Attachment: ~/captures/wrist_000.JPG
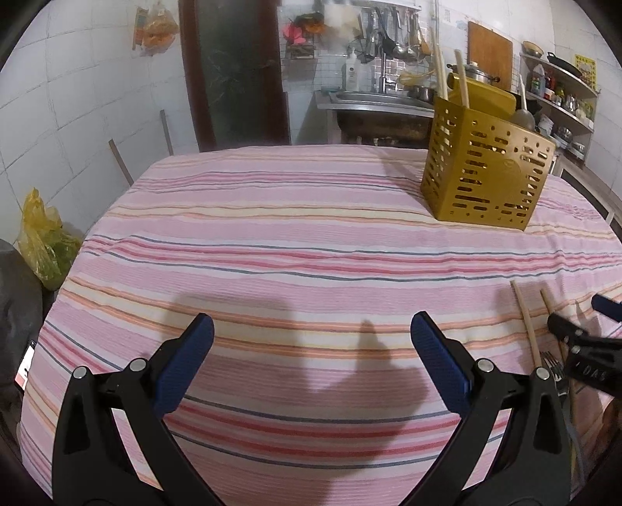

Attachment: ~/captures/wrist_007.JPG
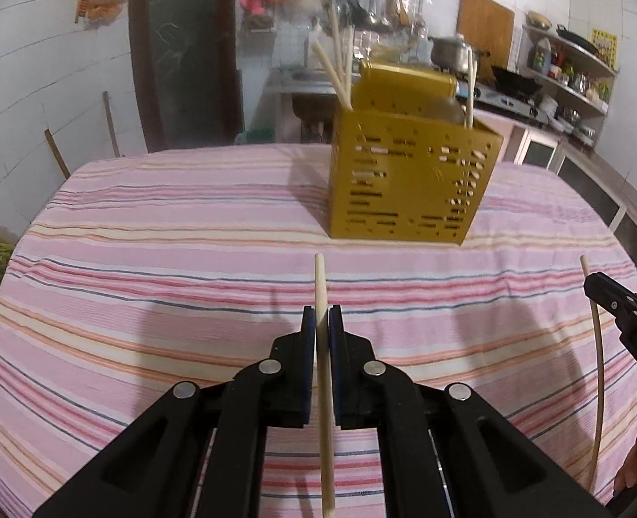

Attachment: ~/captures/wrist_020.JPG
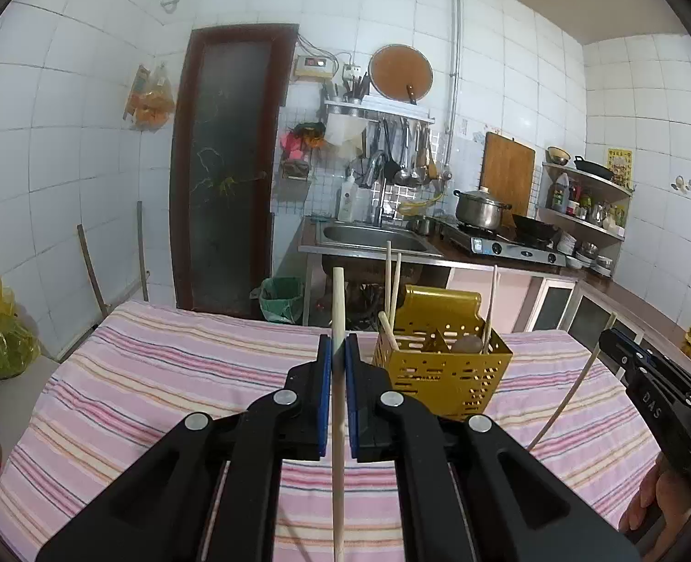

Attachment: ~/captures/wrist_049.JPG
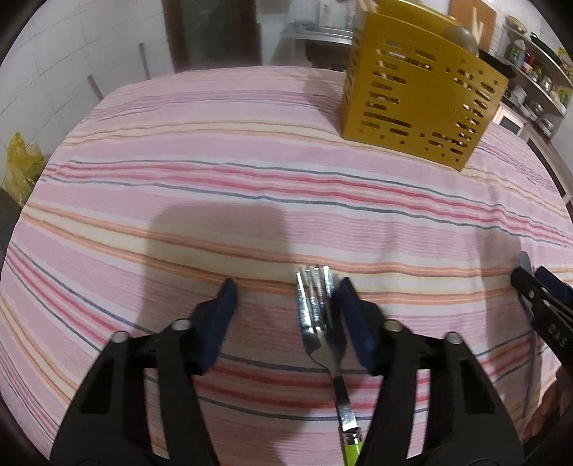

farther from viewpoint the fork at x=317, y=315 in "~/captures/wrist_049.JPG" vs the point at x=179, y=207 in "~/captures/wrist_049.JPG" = the point at x=179, y=207 in "~/captures/wrist_049.JPG"
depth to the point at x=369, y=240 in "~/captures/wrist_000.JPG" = 21.6 cm
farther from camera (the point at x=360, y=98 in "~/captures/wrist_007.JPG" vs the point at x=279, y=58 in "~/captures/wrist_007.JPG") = the point at x=279, y=58 in "~/captures/wrist_007.JPG"
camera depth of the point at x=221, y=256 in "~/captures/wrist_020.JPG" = 159.7 cm
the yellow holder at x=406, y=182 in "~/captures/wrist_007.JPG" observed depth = 22.6 cm
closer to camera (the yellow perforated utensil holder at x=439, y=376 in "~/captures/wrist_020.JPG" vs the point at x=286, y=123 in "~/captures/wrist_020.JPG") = the yellow perforated utensil holder at x=439, y=376 in "~/captures/wrist_020.JPG"
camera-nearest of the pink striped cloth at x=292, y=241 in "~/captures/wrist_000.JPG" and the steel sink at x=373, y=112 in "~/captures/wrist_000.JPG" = the pink striped cloth
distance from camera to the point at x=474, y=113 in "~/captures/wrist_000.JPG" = 15.7 cm
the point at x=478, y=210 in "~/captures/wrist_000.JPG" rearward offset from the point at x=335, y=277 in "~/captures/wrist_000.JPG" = 4.0 cm
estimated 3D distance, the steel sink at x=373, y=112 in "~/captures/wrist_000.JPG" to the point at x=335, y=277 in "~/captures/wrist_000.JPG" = 95.6 cm
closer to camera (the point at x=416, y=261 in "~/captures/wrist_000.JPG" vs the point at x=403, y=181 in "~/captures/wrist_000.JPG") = the point at x=416, y=261 in "~/captures/wrist_000.JPG"
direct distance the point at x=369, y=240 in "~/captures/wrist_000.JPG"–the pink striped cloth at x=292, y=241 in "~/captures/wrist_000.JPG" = 7.1 cm
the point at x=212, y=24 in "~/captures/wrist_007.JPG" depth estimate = 94.7 cm
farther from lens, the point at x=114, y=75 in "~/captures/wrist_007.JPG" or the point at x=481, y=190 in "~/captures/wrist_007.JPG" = the point at x=114, y=75 in "~/captures/wrist_007.JPG"
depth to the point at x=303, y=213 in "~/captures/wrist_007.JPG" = 29.2 cm
